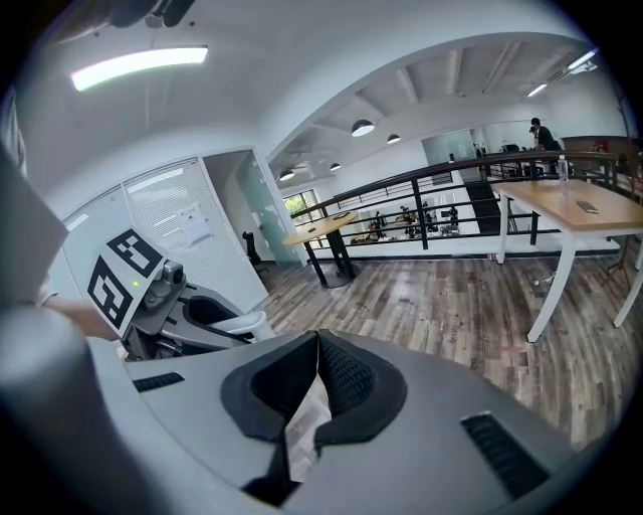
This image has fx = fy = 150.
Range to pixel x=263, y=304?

85 inches

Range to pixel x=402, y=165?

214 inches

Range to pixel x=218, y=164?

83 inches

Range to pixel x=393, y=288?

56 inches

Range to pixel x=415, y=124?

163 inches

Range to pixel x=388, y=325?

42 inches

